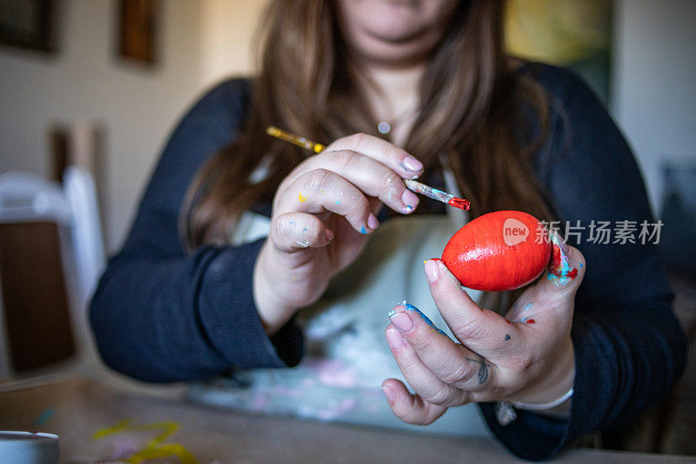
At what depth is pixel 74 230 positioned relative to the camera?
1.35 metres

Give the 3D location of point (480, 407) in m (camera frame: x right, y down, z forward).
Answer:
(0.09, 0.12, 0.33)

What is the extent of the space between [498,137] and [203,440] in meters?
0.31

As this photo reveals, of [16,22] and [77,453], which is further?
[16,22]

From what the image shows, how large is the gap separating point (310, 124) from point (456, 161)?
0.60ft

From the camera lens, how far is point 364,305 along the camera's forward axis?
17.7 inches

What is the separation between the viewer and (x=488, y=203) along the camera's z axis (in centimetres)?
30

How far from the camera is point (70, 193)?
1464 mm

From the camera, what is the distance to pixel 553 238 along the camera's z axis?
0.23 meters

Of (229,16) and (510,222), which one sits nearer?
(510,222)

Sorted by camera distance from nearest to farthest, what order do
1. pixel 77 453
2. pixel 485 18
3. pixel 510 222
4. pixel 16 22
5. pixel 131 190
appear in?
pixel 510 222 → pixel 77 453 → pixel 485 18 → pixel 16 22 → pixel 131 190

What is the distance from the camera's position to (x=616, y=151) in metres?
0.36

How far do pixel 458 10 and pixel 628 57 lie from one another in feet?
0.52

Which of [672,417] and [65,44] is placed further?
[65,44]

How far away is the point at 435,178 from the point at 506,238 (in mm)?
127

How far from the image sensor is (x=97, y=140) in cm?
162

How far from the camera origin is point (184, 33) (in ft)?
6.82

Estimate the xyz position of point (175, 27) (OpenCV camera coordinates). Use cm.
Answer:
(-69, -82, 202)

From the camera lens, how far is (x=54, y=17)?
144cm

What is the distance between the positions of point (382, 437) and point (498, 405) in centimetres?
9

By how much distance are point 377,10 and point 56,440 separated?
1.28 ft

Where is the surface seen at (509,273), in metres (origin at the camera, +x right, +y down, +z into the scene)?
(0.08, 0.02, 0.24)

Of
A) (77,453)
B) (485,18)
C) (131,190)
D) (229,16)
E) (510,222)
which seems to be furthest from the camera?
(229,16)
